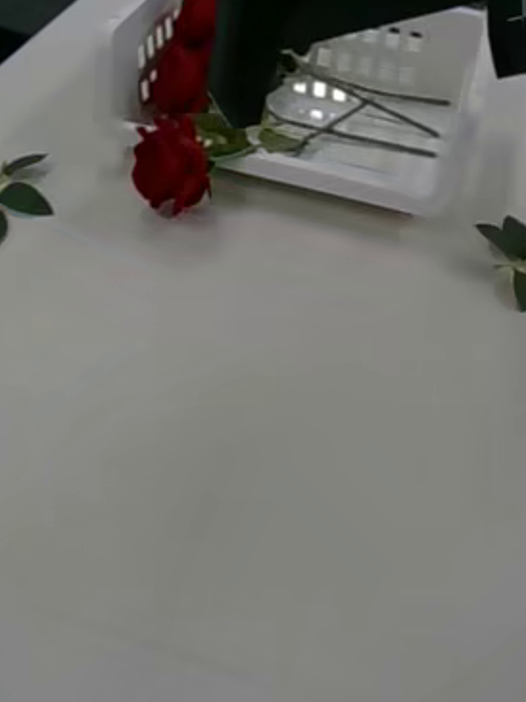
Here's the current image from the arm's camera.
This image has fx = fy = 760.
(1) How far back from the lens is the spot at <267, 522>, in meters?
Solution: The depth is 0.500 m.
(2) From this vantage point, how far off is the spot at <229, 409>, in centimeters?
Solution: It's about 56.2 cm away.
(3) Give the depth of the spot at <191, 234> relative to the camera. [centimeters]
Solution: The spot at <191, 234> sits about 69.8 cm away.
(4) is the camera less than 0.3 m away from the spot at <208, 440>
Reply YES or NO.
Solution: NO
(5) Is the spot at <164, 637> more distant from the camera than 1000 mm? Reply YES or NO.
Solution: NO
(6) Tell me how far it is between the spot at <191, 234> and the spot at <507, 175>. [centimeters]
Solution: Close to 35.8 cm.
